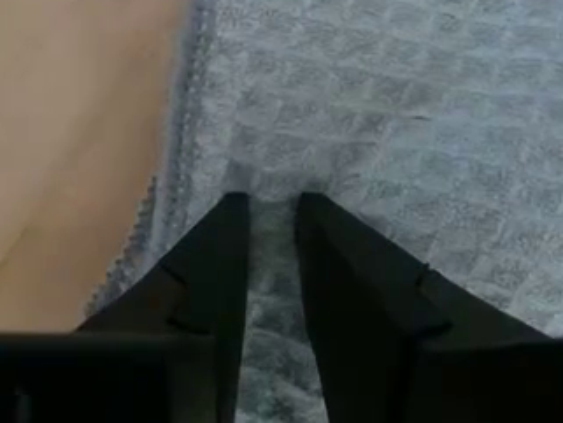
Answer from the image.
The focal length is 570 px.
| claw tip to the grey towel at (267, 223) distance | 0.3 centimeters |
